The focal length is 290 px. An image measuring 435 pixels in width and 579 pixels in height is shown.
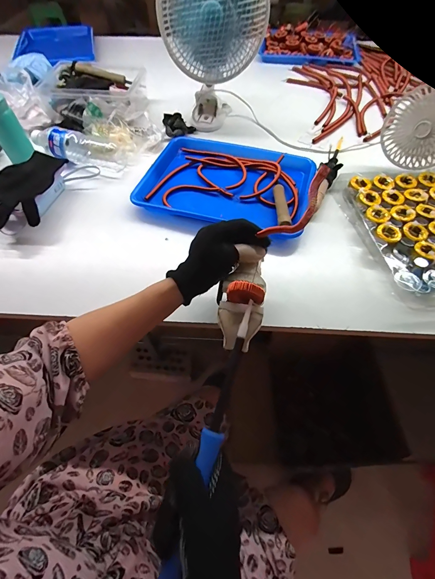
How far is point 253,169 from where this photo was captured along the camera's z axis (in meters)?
0.627

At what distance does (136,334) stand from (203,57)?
0.586 metres

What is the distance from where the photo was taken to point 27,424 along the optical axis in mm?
255

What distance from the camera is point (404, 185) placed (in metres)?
0.552

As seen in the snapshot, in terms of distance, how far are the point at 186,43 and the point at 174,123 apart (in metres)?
0.152

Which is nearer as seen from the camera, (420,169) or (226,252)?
(226,252)

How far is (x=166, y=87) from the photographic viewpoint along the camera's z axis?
1.158 meters

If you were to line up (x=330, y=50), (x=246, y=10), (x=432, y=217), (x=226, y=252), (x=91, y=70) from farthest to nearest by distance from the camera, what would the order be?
(x=330, y=50), (x=91, y=70), (x=246, y=10), (x=432, y=217), (x=226, y=252)

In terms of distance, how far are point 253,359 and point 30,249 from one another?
0.678m

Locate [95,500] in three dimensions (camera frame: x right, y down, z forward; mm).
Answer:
(-175, 302, 409)

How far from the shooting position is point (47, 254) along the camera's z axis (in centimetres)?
53.5

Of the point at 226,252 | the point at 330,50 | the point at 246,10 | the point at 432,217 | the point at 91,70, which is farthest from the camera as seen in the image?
the point at 330,50

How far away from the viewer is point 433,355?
1.215 meters

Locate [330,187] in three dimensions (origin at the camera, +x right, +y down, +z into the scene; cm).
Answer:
(23.7, -21.3, 59.9)

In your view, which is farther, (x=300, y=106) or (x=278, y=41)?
(x=278, y=41)

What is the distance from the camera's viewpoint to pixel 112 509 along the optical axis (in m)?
0.402

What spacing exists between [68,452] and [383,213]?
2.316 ft

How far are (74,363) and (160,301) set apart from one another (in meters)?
0.115

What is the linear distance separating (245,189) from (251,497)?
2.019 feet

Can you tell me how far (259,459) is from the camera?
0.784m

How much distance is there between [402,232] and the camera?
478 mm

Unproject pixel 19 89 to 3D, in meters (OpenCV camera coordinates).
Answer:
(-0.462, -0.469, 0.668)

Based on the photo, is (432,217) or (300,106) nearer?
(432,217)
